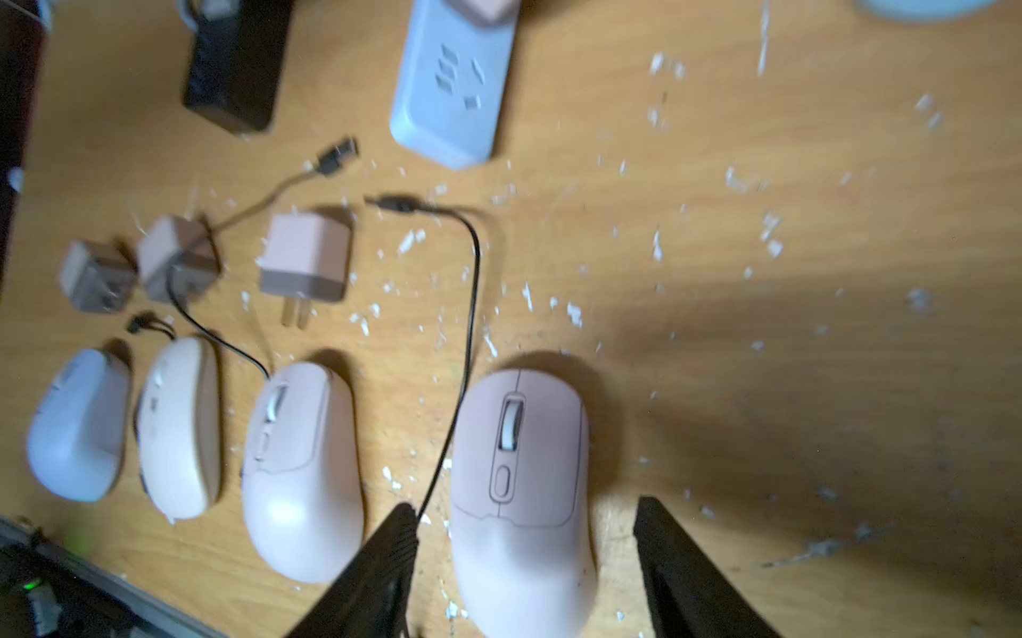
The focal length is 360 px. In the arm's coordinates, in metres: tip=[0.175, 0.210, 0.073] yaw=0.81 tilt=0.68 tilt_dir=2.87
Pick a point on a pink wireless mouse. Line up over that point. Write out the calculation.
Pink wireless mouse: at (520, 470)
Where the gripper would land: (555, 478)
Gap right in the picture ≈ -0.013 m
Gap up in the picture ≈ 0.002 m
Picture right, in the arm's axes = (cos(yaw), sin(yaw)) = (cos(0.81), sin(0.81)) = (0.689, 0.724)
Picture up, in the arm's axes = (-sin(yaw), cos(yaw)) = (-0.724, 0.689)
Move = gap right × picture right + gap up × picture up = -0.013 × (0.689, 0.724) + 0.002 × (-0.724, 0.689) = (-0.010, -0.008) m
New position = tip + move = (0.175, 0.210) + (-0.010, -0.008) = (0.165, 0.202) m
Distance to move = √((-0.010)² + (-0.008)²) = 0.013 m
Already lined up (within 0.02 m)? 0.013 < 0.02, so yes
